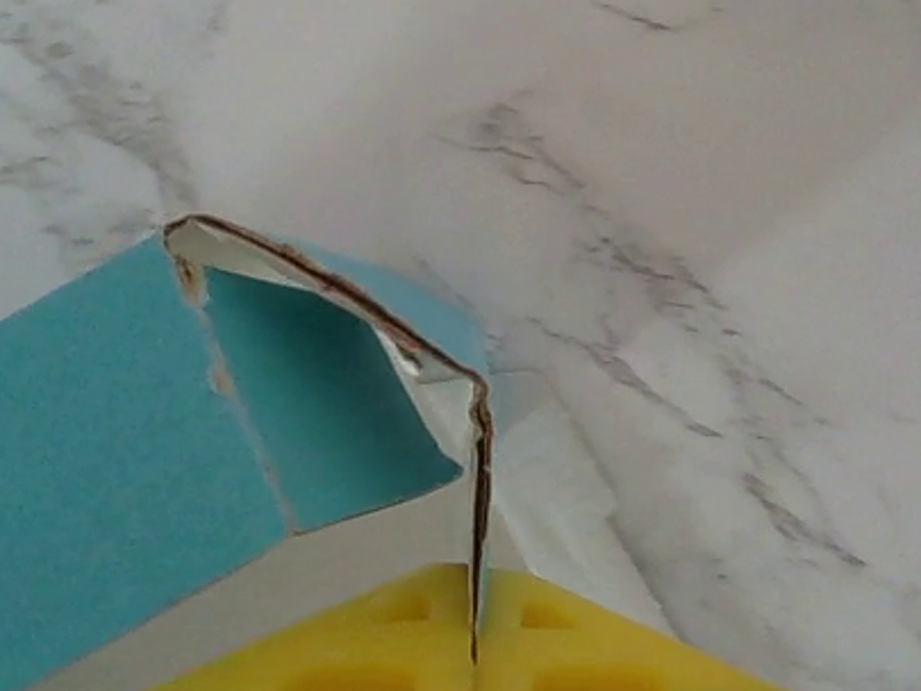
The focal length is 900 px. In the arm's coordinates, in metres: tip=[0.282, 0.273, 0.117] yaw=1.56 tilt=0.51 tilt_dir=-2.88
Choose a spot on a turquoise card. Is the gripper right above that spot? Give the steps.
Turquoise card: pixel (55, 480)
Where the gripper would land: (549, 467)
Error right in the picture ≈ -0.030 m
Error up in the picture ≈ 0.018 m
Picture right, in the arm's axes = (cos(yaw), sin(yaw)) = (cos(1.56), sin(1.56)) = (0.011, 1.000)
Picture up, in the arm's axes = (-sin(yaw), cos(yaw)) = (-1.000, 0.011)
Move = error right × picture right + error up × picture up = -0.030 × (0.011, 1.000) + 0.018 × (-1.000, 0.011) = (-0.018, -0.030) m
Target = tip + move = (0.282, 0.273) + (-0.018, -0.030) = (0.264, 0.243) m
Length of the move = √((-0.018)² + (-0.030)²) = 0.035 m
Lined up (within 0.02 m)? 0.035 ≥ 0.02, so no
